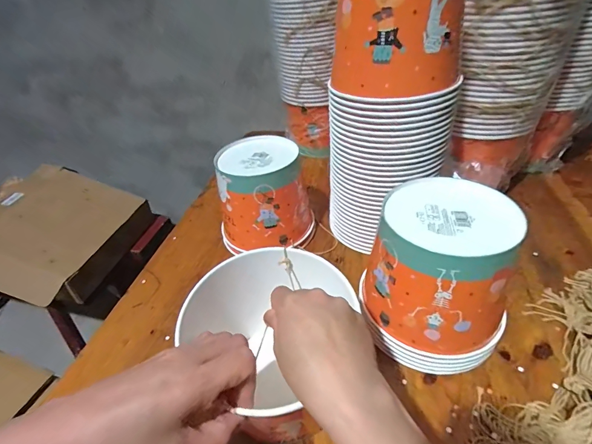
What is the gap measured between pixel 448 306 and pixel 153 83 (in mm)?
1309

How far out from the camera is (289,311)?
257mm

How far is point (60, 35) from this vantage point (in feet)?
2.784

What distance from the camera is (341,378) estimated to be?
21.6 cm

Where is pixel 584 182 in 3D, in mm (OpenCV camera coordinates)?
(534, -72, 655)

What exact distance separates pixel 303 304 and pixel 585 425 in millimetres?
285

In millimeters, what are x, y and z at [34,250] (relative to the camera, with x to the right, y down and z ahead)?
(-799, 88, 991)

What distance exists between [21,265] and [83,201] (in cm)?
29.2

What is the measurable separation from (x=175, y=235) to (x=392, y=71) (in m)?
0.459

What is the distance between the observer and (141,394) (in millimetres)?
205

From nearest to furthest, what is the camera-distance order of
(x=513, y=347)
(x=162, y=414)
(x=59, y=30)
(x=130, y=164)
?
1. (x=162, y=414)
2. (x=513, y=347)
3. (x=59, y=30)
4. (x=130, y=164)

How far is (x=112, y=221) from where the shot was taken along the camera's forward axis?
1143mm

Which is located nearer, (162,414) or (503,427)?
(162,414)

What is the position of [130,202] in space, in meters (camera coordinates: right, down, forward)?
(-0.575, -0.068, 1.144)

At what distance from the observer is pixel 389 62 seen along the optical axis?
1.215ft

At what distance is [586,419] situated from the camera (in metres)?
0.318

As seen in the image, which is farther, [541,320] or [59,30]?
[59,30]

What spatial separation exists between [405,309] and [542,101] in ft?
1.268

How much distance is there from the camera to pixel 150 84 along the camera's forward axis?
4.128 feet

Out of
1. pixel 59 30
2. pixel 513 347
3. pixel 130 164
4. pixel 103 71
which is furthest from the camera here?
pixel 130 164

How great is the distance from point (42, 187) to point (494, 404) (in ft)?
3.555

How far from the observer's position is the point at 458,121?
530 mm

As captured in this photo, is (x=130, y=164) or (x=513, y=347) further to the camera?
(x=130, y=164)
